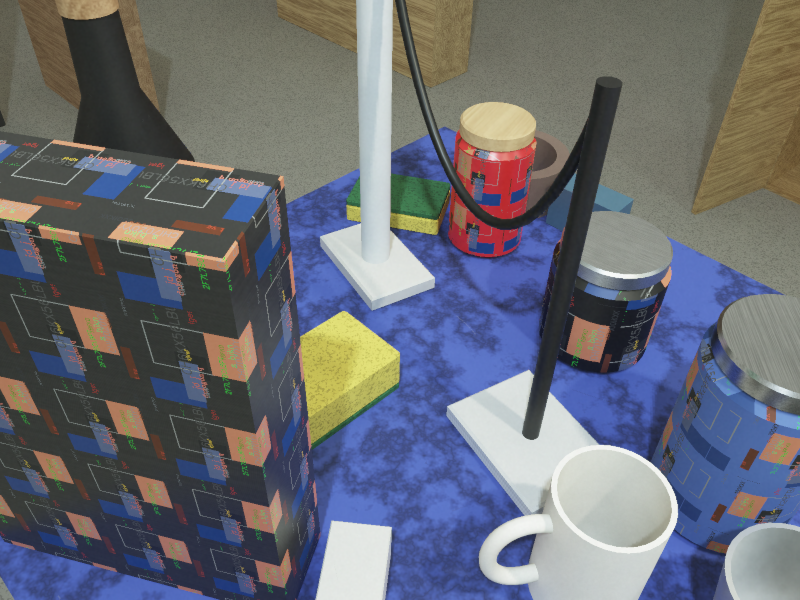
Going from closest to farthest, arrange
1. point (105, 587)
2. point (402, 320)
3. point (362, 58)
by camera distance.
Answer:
point (105, 587) < point (362, 58) < point (402, 320)

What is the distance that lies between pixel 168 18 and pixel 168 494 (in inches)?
107.70

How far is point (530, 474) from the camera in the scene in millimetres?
489

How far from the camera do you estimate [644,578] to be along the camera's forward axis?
0.391 metres

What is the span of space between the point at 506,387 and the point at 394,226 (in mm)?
233

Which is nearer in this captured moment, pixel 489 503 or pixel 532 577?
pixel 532 577

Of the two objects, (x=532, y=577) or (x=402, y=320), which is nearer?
(x=532, y=577)

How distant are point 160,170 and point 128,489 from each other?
177 millimetres

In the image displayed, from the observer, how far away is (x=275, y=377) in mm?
323

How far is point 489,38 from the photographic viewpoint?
2646 millimetres

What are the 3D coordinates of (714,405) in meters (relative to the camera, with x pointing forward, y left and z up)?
(0.403, -0.174, -0.058)

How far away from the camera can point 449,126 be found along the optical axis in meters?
2.157

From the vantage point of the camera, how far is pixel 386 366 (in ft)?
1.748

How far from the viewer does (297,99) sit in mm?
2266

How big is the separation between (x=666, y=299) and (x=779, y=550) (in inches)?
11.07

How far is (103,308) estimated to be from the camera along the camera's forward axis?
28.0 centimetres

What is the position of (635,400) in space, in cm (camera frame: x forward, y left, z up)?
(55.9, -18.1, -7.7)

